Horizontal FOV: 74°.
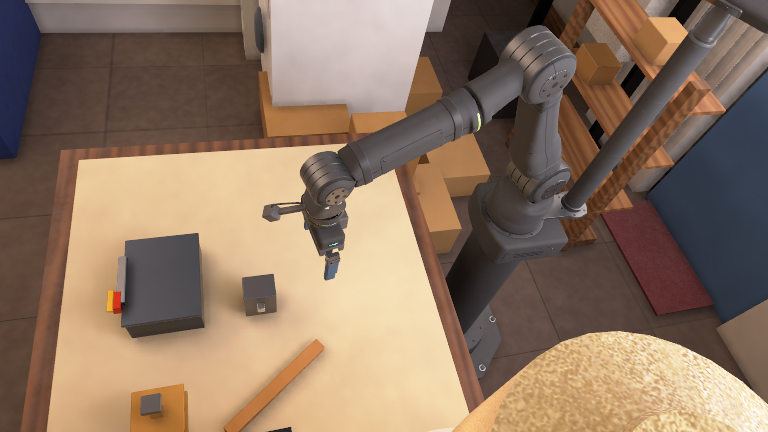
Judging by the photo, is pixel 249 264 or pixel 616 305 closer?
pixel 249 264

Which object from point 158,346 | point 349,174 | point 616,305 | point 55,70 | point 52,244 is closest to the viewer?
point 349,174

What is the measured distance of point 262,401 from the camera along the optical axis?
1.053 meters

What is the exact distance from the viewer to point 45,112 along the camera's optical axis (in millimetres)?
2366

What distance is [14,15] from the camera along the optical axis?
2.324 metres

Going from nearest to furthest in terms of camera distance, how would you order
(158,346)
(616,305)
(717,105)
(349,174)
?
(349,174) < (158,346) < (717,105) < (616,305)

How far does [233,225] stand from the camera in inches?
51.07

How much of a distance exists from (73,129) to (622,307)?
262.2 centimetres

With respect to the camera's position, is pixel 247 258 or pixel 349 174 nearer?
pixel 349 174

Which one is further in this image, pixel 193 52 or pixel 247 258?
pixel 193 52

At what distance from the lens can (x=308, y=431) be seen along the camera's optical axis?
1049 millimetres

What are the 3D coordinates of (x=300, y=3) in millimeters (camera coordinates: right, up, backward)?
(-312, 795, -1903)

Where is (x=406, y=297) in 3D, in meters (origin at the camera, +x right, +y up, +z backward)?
(0.056, -0.202, -1.261)

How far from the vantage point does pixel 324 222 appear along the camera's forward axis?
0.866m

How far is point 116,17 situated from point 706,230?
3119 mm

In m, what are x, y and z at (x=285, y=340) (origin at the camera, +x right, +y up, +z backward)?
(-0.223, -0.282, -1.150)

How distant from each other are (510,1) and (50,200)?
3068 mm

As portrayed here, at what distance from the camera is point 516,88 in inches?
32.61

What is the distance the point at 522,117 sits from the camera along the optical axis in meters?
0.996

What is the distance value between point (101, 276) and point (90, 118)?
5.073 feet

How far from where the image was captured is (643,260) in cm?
242.0

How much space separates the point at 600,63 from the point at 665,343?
70.44 inches

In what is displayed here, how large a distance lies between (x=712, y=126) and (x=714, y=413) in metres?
2.376
